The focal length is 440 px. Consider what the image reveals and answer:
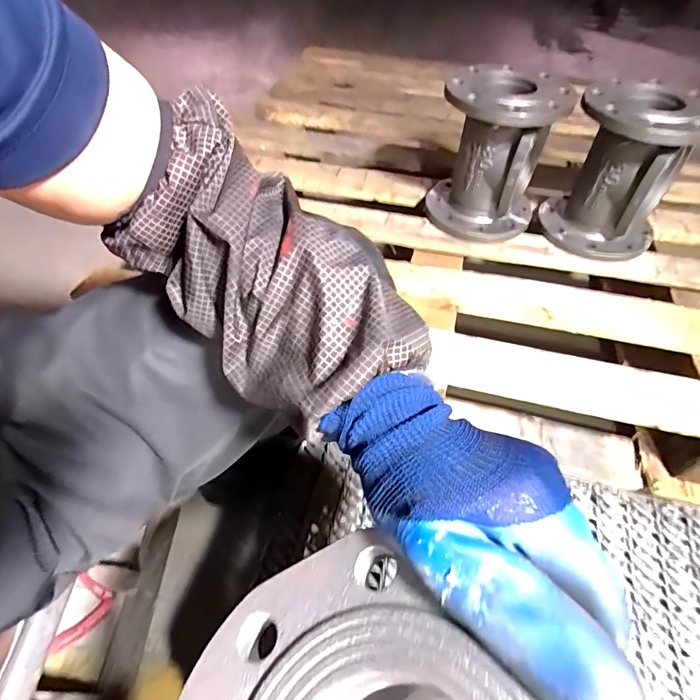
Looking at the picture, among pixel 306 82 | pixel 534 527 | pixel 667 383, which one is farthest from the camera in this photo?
pixel 306 82

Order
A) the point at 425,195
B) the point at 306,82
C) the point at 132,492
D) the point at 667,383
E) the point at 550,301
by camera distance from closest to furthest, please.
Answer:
1. the point at 132,492
2. the point at 667,383
3. the point at 550,301
4. the point at 425,195
5. the point at 306,82

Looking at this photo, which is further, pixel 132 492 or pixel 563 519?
pixel 132 492

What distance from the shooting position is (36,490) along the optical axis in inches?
11.47

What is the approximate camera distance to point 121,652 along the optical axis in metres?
0.517

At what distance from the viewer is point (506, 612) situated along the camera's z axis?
0.153 meters

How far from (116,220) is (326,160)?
2.547 ft

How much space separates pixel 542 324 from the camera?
67.5cm

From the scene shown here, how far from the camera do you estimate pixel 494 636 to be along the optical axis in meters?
0.153

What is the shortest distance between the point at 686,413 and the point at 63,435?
0.677 metres

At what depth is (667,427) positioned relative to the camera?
0.562 m

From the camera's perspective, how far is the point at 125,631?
0.529 meters

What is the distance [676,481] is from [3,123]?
82.5cm

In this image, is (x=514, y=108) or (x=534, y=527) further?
(x=514, y=108)

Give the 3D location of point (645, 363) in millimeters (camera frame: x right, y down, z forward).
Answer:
(407, 18, 602)

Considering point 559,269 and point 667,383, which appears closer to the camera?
point 667,383

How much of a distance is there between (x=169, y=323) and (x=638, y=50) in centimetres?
158.8

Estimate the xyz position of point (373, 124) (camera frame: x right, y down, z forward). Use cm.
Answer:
(5.6, -55.1, 107.1)

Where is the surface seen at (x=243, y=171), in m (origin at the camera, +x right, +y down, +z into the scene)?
(-0.060, -0.100, 0.246)

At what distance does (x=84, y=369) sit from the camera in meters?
0.293

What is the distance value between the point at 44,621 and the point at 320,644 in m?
0.310

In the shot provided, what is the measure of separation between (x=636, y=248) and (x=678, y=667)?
62.8cm

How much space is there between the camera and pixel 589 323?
64.8 centimetres
